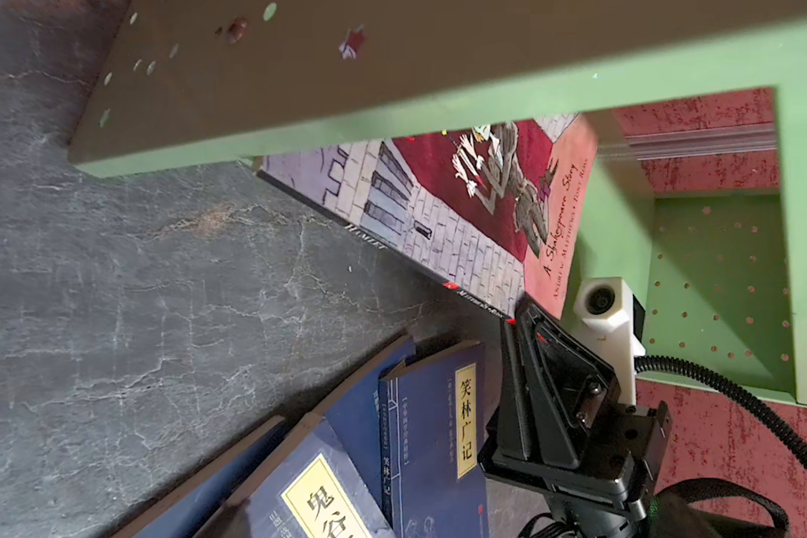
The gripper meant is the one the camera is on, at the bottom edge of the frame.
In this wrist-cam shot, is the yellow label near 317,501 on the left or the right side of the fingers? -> Left.
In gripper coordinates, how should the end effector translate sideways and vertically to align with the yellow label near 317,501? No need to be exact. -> Left: 8 centimeters; down: 18 centimeters.
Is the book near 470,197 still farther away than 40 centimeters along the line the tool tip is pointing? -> No.
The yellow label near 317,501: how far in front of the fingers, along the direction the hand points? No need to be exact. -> Roughly 14 centimeters.
